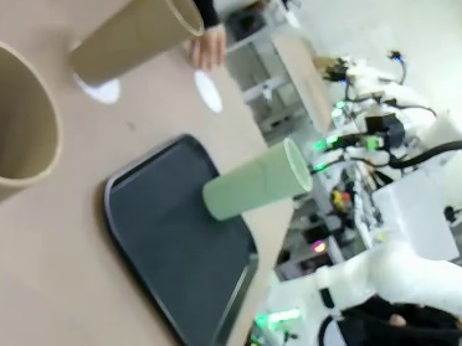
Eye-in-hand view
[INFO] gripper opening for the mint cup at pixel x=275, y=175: 71 mm
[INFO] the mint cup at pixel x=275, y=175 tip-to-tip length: 172 mm
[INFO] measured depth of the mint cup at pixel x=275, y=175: 664 mm
